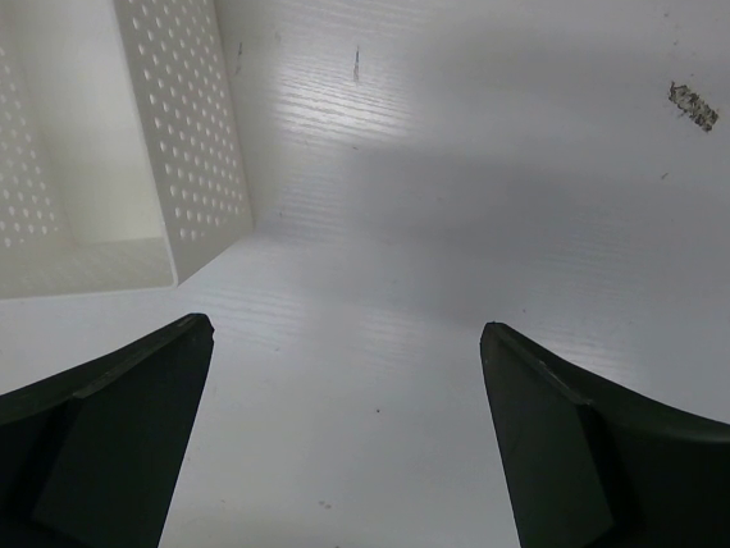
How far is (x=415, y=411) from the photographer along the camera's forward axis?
1.080ft

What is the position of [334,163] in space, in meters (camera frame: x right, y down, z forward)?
(-0.017, -0.062, 0.283)

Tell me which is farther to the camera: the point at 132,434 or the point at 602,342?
the point at 602,342

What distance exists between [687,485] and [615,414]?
0.077 feet

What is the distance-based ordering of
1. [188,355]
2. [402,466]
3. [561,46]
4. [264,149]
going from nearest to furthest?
[188,355], [561,46], [264,149], [402,466]

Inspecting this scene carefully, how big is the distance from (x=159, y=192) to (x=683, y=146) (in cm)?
25.9

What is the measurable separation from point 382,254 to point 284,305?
0.07m

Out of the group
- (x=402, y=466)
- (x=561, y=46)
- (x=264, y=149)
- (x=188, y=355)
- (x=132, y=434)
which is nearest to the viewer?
(x=132, y=434)

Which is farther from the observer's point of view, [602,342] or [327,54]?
[602,342]

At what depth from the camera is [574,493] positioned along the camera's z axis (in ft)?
0.27

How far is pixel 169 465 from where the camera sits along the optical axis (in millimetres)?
121

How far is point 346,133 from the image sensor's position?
277 millimetres

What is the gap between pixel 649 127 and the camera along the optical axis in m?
0.26

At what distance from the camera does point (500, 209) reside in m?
0.28

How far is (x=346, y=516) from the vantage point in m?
0.36

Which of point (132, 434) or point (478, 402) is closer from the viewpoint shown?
point (132, 434)

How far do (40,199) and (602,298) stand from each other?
1.090 feet

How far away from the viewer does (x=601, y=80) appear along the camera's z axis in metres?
0.26

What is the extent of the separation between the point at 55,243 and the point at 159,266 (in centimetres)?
10.5

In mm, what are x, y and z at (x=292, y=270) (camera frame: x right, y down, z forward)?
(-44, -2, 306)

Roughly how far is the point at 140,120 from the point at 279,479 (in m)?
0.27

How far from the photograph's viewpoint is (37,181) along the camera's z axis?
287mm

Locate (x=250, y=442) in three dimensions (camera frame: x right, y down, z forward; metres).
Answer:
(-0.080, 0.118, 0.351)
